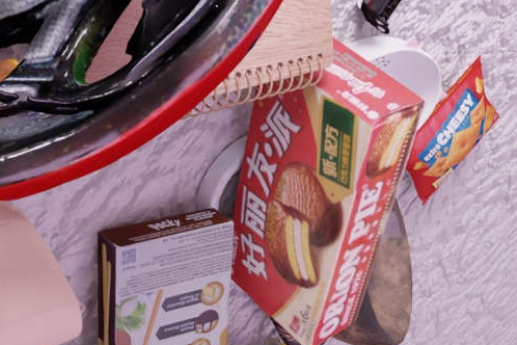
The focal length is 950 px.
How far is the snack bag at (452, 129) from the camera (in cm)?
98.2
